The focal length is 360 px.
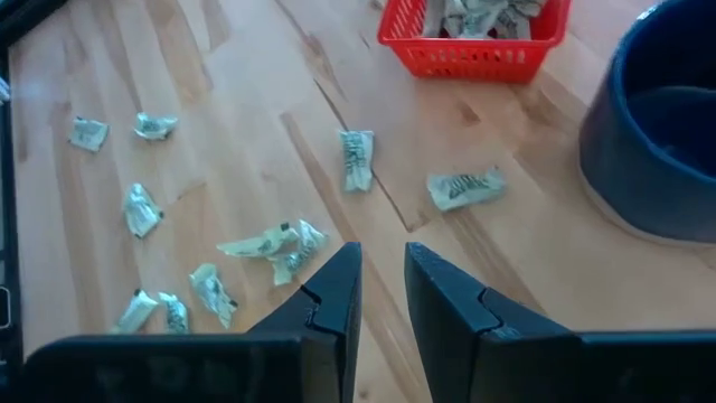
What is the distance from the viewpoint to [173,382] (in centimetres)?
3.5

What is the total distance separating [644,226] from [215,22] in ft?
1.40

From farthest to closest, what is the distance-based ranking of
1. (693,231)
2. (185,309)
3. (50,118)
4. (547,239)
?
(50,118), (185,309), (547,239), (693,231)

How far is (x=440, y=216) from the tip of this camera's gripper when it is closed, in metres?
0.15

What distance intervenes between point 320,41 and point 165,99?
0.590 feet

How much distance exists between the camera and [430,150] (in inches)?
10.53

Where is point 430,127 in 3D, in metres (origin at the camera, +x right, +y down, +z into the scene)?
(0.055, -0.054, 0.273)

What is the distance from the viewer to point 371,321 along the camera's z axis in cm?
24.2

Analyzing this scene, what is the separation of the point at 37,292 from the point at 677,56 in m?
0.54

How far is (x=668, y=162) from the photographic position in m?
0.14

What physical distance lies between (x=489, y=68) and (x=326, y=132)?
0.435 ft

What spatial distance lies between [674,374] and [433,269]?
5.4 centimetres

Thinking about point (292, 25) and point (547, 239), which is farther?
point (292, 25)

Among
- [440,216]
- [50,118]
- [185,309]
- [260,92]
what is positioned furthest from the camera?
[50,118]

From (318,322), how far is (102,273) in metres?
0.36

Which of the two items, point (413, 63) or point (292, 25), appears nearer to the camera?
point (413, 63)

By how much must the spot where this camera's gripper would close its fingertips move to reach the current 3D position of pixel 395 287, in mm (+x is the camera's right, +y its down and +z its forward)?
(16, 40, 135)

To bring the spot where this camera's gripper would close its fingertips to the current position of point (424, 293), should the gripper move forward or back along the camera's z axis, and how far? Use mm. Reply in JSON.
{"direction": "back", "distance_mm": 21}

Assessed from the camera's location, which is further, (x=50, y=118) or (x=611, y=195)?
(x=50, y=118)

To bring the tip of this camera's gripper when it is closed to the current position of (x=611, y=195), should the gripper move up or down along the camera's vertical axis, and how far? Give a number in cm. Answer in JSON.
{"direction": "up", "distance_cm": 2.1}

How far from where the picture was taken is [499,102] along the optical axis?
26.1cm

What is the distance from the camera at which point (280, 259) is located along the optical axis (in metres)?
0.27

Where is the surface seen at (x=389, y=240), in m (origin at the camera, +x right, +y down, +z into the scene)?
(0.024, 0.029, 0.256)

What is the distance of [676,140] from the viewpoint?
214 mm

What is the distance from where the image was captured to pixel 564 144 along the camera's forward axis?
238mm

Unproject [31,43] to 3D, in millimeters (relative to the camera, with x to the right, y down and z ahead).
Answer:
(-467, -225, 520)

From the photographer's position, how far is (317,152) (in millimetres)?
299
